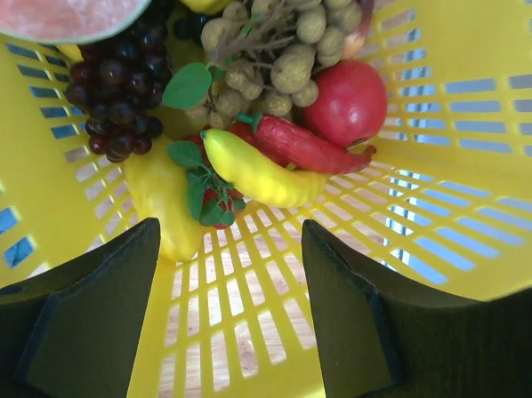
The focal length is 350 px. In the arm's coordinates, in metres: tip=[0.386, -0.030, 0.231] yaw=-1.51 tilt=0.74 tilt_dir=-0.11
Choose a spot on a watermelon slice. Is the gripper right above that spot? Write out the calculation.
Watermelon slice: at (70, 2)
Spot straight below the gripper: (209, 182)
Gap right in the picture ≈ -0.086 m
Gap up in the picture ≈ 0.118 m
Picture right, in the arm's axes = (cos(yaw), sin(yaw)) = (cos(-1.51), sin(-1.51)) = (0.061, -0.998)
Picture up, in the arm's axes = (-sin(yaw), cos(yaw)) = (0.998, 0.061)
Move = gap right × picture right + gap up × picture up = -0.086 × (0.061, -0.998) + 0.118 × (0.998, 0.061) = (0.113, 0.093) m
Goal = tip + move = (0.386, -0.030) + (0.113, 0.093) = (0.499, 0.063) m
Length of the move = √(0.113² + 0.093²) = 0.146 m
Lined up (within 0.02 m)? 0.146 ≥ 0.02, so no
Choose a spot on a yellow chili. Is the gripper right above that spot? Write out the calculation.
Yellow chili: at (261, 171)
Spot straight below the gripper: (209, 182)
Gap right in the picture ≈ 0.036 m
Gap up in the picture ≈ 0.012 m
Picture right, in the arm's axes = (cos(yaw), sin(yaw)) = (cos(-1.51), sin(-1.51)) = (0.061, -0.998)
Picture up, in the arm's axes = (-sin(yaw), cos(yaw)) = (0.998, 0.061)
Move = gap right × picture right + gap up × picture up = 0.036 × (0.061, -0.998) + 0.012 × (0.998, 0.061) = (0.014, -0.035) m
Goal = tip + move = (0.386, -0.030) + (0.014, -0.035) = (0.400, -0.065) m
Length of the move = √(0.014² + (-0.035)²) = 0.038 m
Lined up (within 0.02 m)? 0.038 ≥ 0.02, so no
